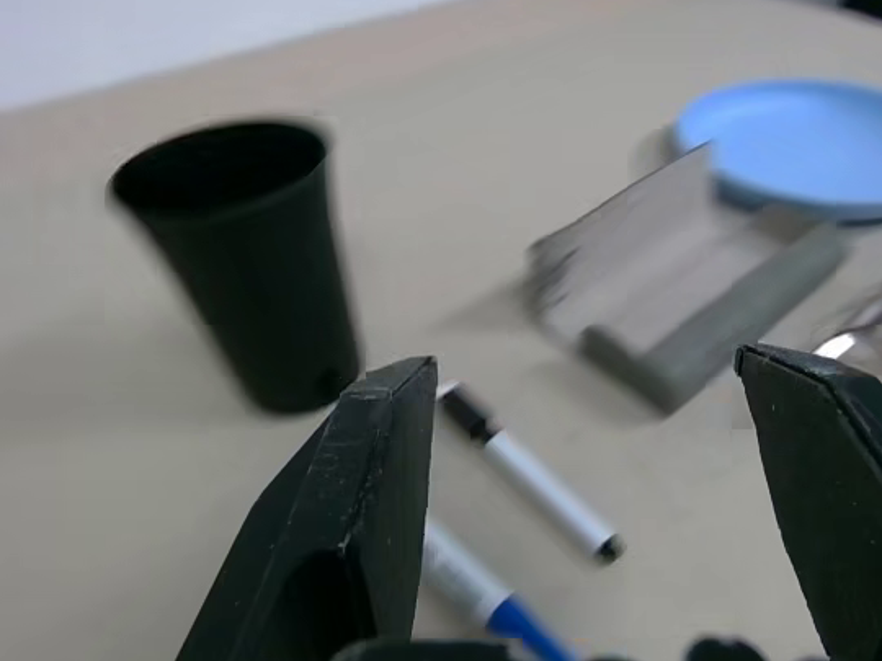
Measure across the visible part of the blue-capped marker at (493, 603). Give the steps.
Physical span ≈ 1.5 cm
Endpoints: (476, 622), (508, 587)
Apparent span = sqrt((508 - 476)^2 + (622 - 587)^2) = 47 px
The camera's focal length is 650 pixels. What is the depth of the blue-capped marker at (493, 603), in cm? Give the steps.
Depth = focal length * physical span / apparent span = 650 * 1.5 / 47 = 20.7 cm
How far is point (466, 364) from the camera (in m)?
0.299
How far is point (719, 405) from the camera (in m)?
0.281
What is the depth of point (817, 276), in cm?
33.3
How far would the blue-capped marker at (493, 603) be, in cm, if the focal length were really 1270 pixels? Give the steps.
Depth = focal length * physical span / apparent span = 1270 * 1.5 / 47 = 40.5 cm
